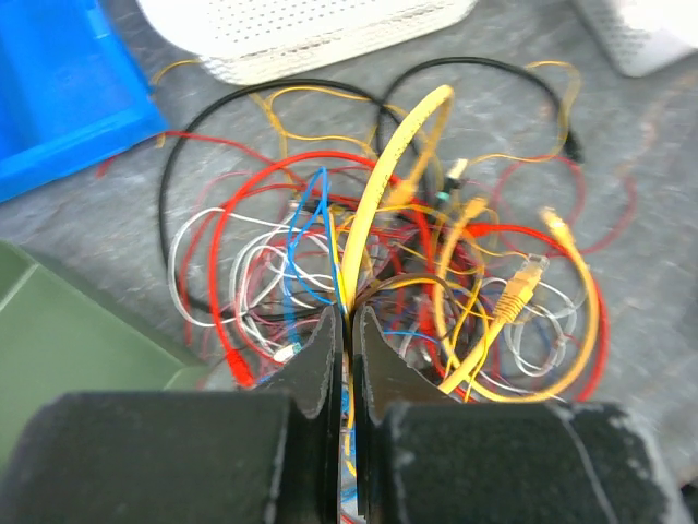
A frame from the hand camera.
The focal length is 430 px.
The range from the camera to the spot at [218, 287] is 39.8 centimeters.
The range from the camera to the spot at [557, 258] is 41.7 centimeters.
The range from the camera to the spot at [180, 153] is 42.4 centimeters.
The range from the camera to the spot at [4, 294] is 38.4 centimeters.
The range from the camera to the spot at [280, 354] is 37.2 centimeters.
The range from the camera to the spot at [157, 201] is 41.1 centimeters.
